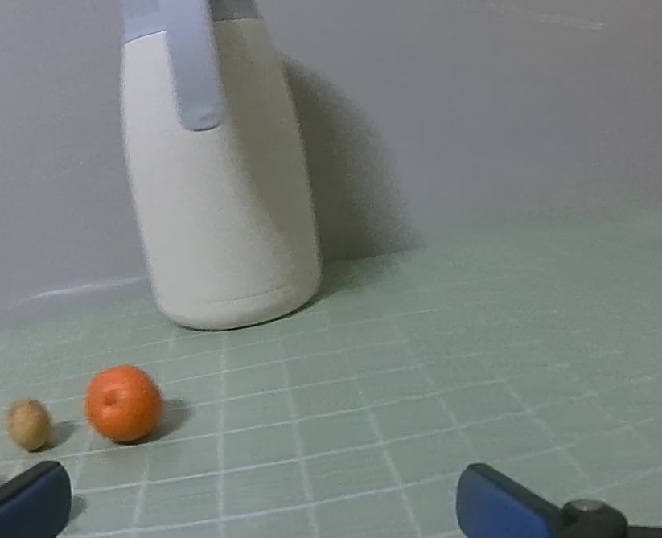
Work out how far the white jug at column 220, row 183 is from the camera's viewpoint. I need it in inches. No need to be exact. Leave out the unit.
14
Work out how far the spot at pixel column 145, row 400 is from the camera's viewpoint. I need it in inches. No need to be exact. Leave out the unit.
11
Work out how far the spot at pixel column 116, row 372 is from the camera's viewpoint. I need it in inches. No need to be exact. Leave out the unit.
11
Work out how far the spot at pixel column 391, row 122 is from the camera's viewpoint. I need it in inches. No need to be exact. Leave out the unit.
20
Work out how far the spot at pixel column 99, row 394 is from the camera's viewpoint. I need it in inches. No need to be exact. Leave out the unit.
10
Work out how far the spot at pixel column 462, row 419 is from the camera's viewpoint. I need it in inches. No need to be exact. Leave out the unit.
10
